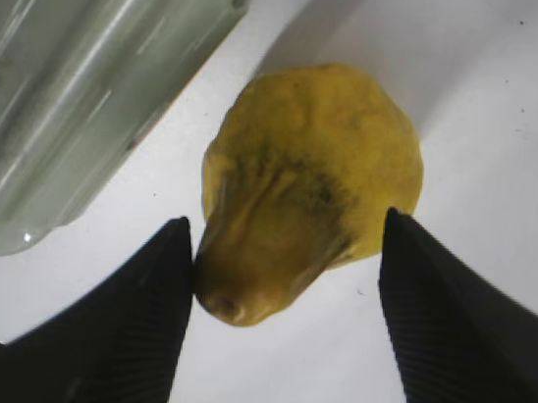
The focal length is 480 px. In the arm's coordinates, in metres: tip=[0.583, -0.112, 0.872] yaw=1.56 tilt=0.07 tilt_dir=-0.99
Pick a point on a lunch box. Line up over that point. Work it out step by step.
Lunch box: at (84, 60)
Spot straight below the gripper: (287, 250)
Error right in the picture ≈ -0.049 m
Error up in the picture ≈ 0.043 m
Picture right, in the arm's axes = (cos(yaw), sin(yaw)) = (cos(1.56), sin(1.56)) = (0.011, 1.000)
Picture up, in the arm's axes = (-sin(yaw), cos(yaw)) = (-1.000, 0.011)
Move = error right × picture right + error up × picture up = -0.049 × (0.011, 1.000) + 0.043 × (-1.000, 0.011) = (-0.044, -0.049) m
Target = tip + move = (0.583, -0.112) + (-0.044, -0.049) = (0.539, -0.161) m
Distance to move = √((-0.044)² + (-0.049)²) = 0.066 m
Lined up already (within 0.02 m)? 0.066 ≥ 0.02, so no
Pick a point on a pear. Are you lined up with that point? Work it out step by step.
Pear: at (305, 188)
Spot straight below the gripper: (287, 250)
Error right in the picture ≈ 0.005 m
Error up in the picture ≈ 0.013 m
Picture right, in the arm's axes = (cos(yaw), sin(yaw)) = (cos(1.56), sin(1.56)) = (0.011, 1.000)
Picture up, in the arm's axes = (-sin(yaw), cos(yaw)) = (-1.000, 0.011)
Move = error right × picture right + error up × picture up = 0.005 × (0.011, 1.000) + 0.013 × (-1.000, 0.011) = (-0.013, 0.005) m
Target = tip + move = (0.583, -0.112) + (-0.013, 0.005) = (0.570, -0.107) m
Distance to move = √((-0.013)² + 0.005²) = 0.014 m
Lined up (within 0.02 m)? 0.014 < 0.02, so yes
